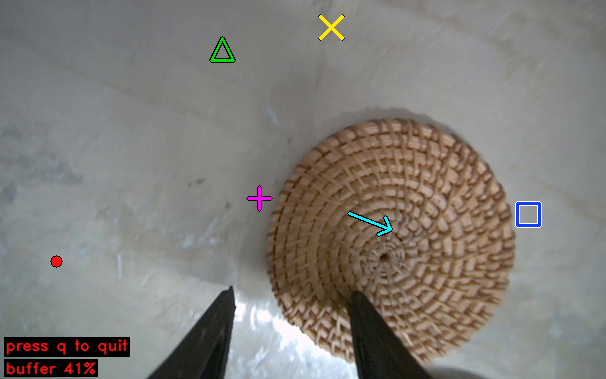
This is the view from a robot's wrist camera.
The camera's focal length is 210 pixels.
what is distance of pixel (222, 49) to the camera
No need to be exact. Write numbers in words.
nine centimetres

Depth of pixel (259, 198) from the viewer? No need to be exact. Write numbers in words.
ten centimetres

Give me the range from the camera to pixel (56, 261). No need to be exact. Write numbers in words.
eleven centimetres

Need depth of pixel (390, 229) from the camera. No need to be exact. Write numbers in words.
nine centimetres

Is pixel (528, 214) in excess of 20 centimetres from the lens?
no

